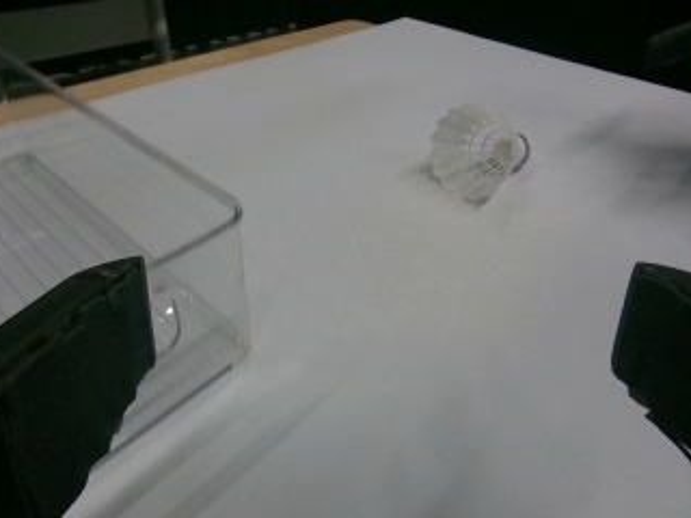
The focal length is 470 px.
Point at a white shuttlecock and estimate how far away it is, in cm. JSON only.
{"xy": [467, 167], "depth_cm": 34.4}
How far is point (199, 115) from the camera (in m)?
0.39
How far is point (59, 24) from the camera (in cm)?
138.3
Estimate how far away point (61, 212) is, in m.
0.28
